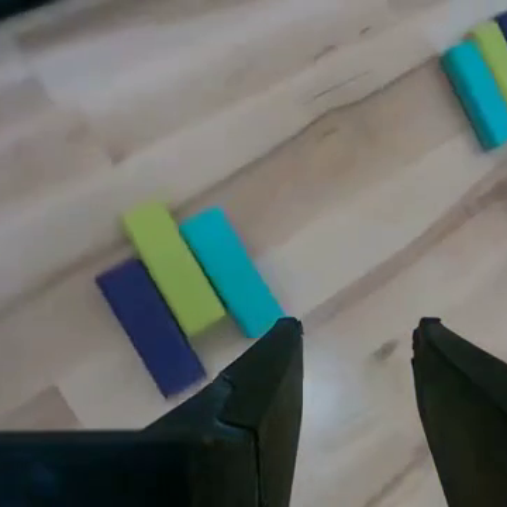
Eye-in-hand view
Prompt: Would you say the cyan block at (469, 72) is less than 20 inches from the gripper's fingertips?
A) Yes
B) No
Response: A

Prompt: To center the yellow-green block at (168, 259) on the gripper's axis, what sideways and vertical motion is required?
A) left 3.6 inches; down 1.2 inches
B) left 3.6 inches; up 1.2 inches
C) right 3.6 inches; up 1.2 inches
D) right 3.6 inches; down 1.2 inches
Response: A

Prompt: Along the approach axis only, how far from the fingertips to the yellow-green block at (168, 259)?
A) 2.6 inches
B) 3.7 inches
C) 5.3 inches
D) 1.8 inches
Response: C

